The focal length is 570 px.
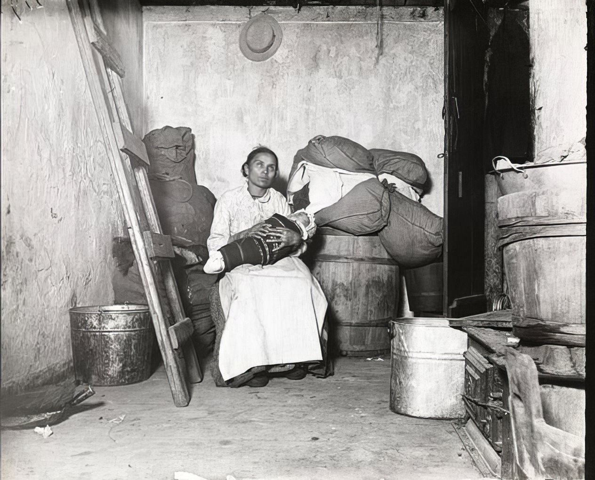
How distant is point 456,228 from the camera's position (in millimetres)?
3633

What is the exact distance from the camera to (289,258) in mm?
4078

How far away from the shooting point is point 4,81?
2939 mm

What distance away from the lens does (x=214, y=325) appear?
435 centimetres

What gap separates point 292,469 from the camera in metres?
2.26

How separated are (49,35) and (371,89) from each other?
3.12 m

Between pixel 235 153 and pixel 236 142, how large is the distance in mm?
104

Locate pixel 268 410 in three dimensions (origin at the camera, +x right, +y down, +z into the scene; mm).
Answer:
(-162, 937, 3152)

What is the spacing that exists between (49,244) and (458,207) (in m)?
2.56

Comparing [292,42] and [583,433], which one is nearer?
[583,433]

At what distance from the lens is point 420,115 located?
224 inches

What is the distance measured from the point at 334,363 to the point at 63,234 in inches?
86.0

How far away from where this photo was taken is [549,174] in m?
1.86

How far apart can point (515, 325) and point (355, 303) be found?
2640mm

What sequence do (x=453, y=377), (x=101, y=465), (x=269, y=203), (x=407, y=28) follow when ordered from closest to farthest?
(x=101, y=465) < (x=453, y=377) < (x=269, y=203) < (x=407, y=28)

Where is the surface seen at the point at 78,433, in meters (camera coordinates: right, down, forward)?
(-1.04, 0.92, 2.72)

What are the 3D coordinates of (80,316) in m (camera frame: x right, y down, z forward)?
(-1.37, 0.49, 3.61)

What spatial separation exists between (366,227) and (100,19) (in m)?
2.45

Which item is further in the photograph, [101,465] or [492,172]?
[492,172]

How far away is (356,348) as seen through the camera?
182 inches

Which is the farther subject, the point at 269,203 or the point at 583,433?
the point at 269,203

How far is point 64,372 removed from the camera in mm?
3676

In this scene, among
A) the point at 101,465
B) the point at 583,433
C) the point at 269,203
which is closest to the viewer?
the point at 583,433
